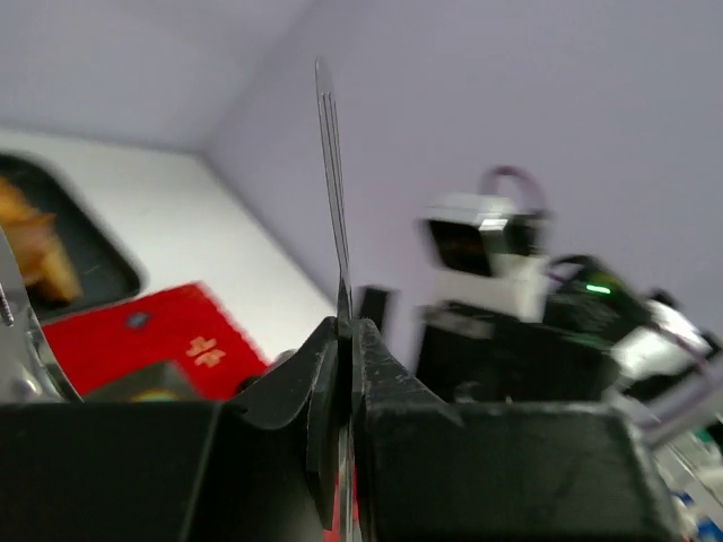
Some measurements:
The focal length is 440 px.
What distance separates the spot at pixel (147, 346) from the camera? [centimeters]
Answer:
49.6 centimeters
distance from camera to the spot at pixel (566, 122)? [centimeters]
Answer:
74.0 centimeters
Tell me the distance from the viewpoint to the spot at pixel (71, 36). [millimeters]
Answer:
567 millimeters
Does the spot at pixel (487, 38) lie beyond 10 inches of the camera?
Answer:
yes
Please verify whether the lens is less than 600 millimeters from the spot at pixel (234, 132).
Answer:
no
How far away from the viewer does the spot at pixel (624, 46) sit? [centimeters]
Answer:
69.4 centimeters
